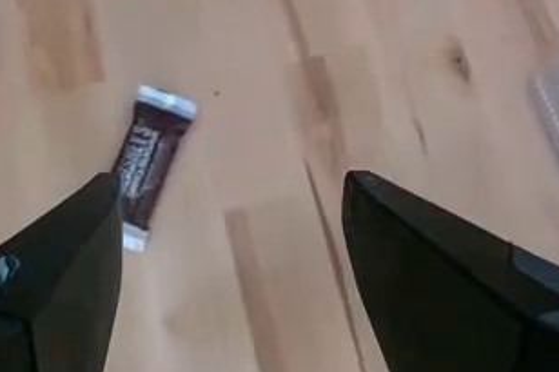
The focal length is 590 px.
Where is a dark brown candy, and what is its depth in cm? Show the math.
Pixel: (144, 166)
Endpoints: (117, 160), (166, 176)
Apparent size = sqrt((166 - 117)**2 + (176 - 160)**2) = 52 px
True size ~ 2.5 cm
Distance from the camera = focal length * true size / apparent size = 590 * 2.5 / 52 = 28.4 cm
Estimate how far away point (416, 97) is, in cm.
28.1
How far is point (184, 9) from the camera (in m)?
0.312
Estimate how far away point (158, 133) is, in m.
0.287
